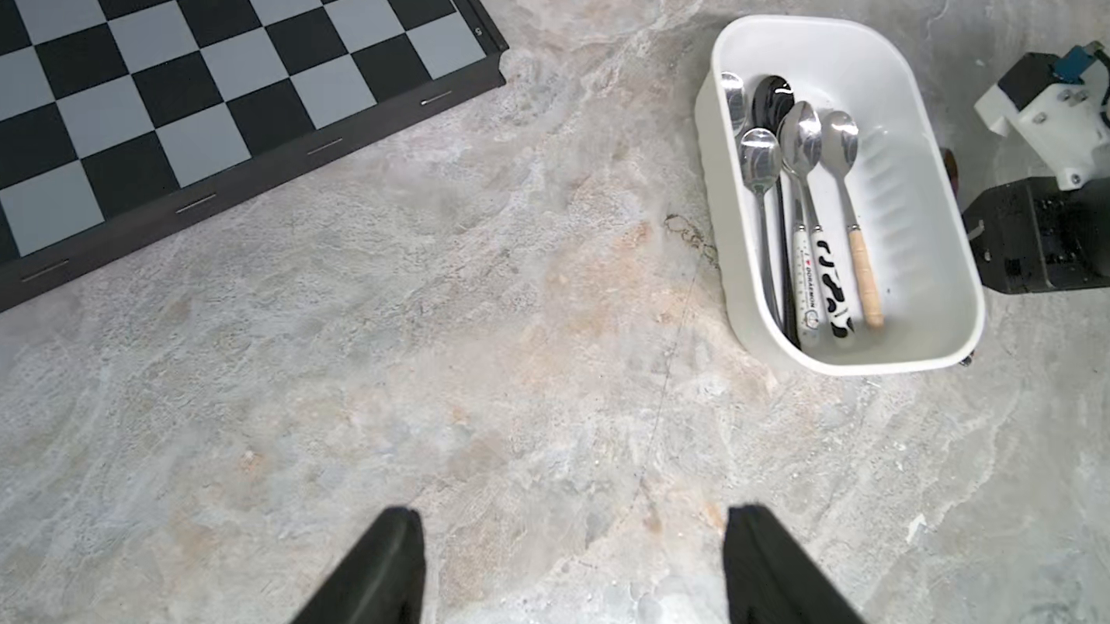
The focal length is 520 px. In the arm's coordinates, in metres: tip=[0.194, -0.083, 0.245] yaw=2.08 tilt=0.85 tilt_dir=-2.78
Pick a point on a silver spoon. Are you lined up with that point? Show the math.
Silver spoon: at (841, 125)
Going straight down, the gripper lands at: (510, 473)
Error right in the picture: about 0.256 m
Error up in the picture: about 0.241 m
Picture right, in the arm's axes = (cos(yaw), sin(yaw)) = (cos(2.08), sin(2.08)) = (-0.487, 0.873)
Picture up, in the arm's axes = (-sin(yaw), cos(yaw)) = (-0.873, -0.487)
Move = error right * picture right + error up * picture up = 0.256 * (-0.487, 0.873) + 0.241 * (-0.873, -0.487) = (-0.335, 0.106) m
Goal = tip + move = (0.194, -0.083) + (-0.335, 0.106) = (-0.141, 0.023) m
Distance to move = sqrt((-0.335)^2 + 0.106^2) = 0.351 m
Lined up (within 0.02 m)? 0.351 >= 0.02, so no
